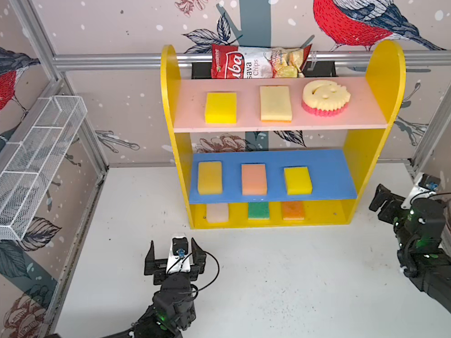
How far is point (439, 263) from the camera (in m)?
0.621
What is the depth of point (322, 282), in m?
0.931
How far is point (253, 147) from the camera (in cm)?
122.8
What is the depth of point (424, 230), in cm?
63.6
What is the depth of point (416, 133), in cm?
118.3
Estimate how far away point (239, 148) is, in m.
1.227
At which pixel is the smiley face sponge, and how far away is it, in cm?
(323, 98), 75.4 cm
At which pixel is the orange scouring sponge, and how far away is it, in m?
(292, 210), 1.062 m
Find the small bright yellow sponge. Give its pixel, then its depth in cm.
(298, 181), 96.0 cm
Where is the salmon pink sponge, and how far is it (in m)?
(253, 176), 0.971 m
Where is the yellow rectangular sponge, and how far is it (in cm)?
(210, 174), 98.1 cm
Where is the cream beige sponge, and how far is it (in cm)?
(275, 101), 78.2 cm
